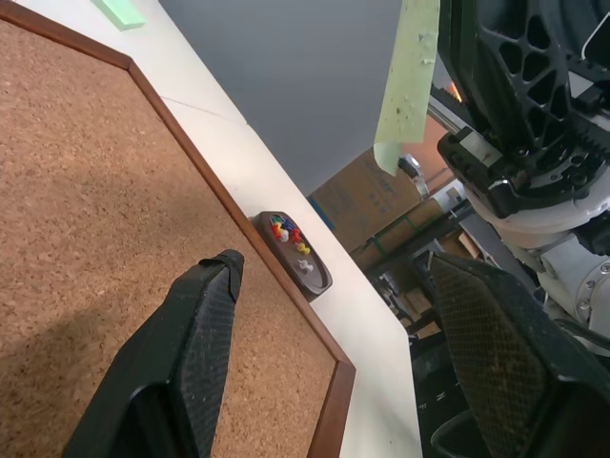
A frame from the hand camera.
Tell me which of the small dark tray located at (294, 254) and the pale green note located at (408, 68) sits nearer to the lens. The pale green note.
Need to know the nearer one: pixel (488, 424) or pixel (109, 304). Pixel (488, 424).
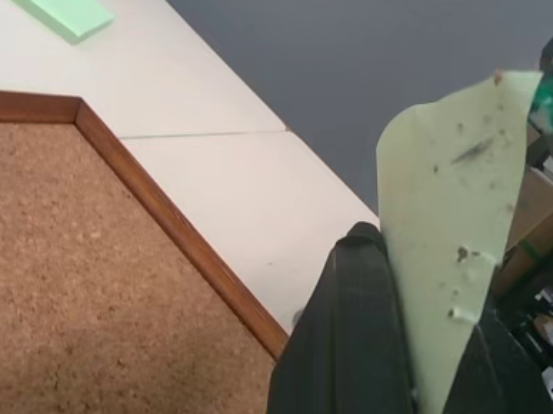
Tell me which of the pale green note located at (450, 187) and pixel (6, 400) sits nearer to the lens. The pale green note located at (450, 187).
Need to know the nearer one: pixel (12, 153) or pixel (280, 136). Pixel (12, 153).
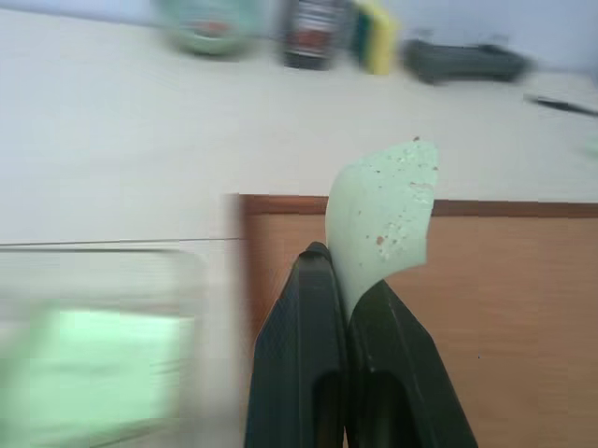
Tell me which of pixel (238, 329) and the green note located at (382, 217) sits nearer to the lens. The green note located at (382, 217).
Need to know the nearer one: pixel (152, 404) or pixel (313, 319). Pixel (313, 319).
